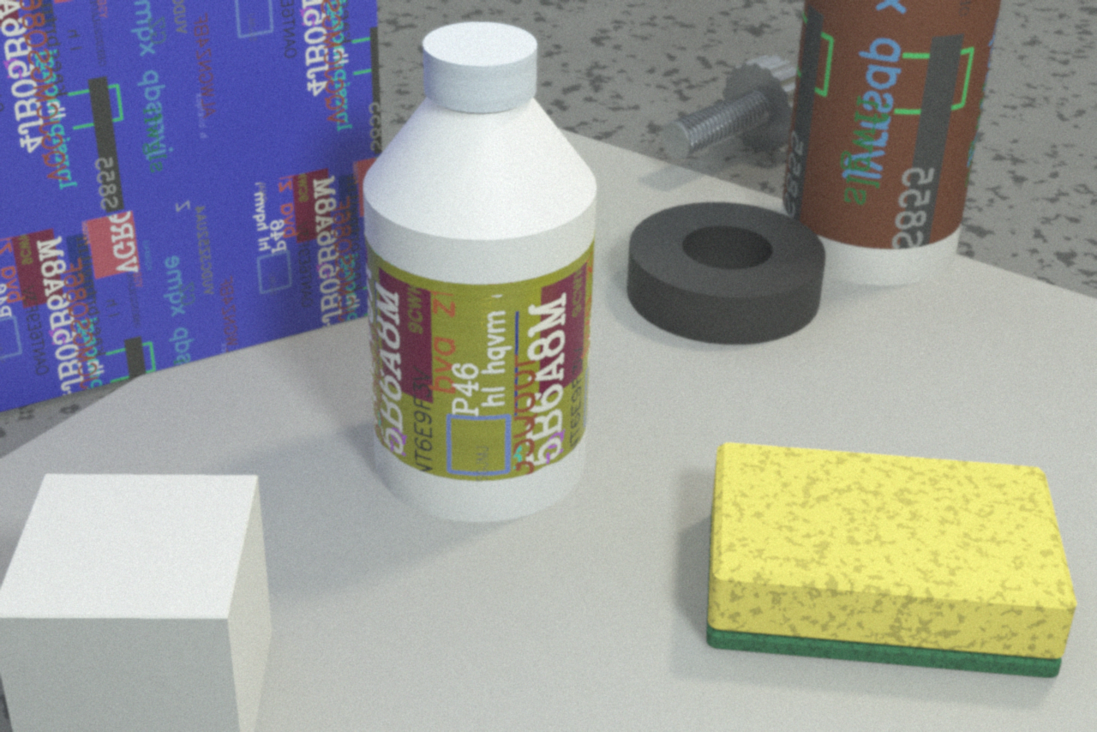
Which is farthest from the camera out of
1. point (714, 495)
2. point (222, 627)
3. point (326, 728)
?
point (714, 495)

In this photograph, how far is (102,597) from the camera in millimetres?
374

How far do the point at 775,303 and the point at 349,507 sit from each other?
0.546ft

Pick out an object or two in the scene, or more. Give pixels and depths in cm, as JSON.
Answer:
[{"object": "bolt", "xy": [740, 111], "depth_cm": 67.2}]

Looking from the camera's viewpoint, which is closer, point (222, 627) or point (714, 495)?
point (222, 627)

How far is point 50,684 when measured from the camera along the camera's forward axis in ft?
1.245

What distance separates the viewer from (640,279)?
0.576 meters

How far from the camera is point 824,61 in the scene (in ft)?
1.877

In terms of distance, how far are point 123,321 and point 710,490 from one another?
194mm

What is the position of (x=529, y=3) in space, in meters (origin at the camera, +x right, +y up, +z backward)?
(-0.010, 0.183, -0.837)

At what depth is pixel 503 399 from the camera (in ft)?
1.512

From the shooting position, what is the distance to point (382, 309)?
460mm

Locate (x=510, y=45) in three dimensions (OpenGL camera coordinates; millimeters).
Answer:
(-10, 84, -436)

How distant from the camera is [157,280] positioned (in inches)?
20.82

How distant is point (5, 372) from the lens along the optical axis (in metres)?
0.518

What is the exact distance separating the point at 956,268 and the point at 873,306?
0.046 metres

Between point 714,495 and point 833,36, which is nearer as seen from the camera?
point 714,495

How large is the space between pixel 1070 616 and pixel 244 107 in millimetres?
284
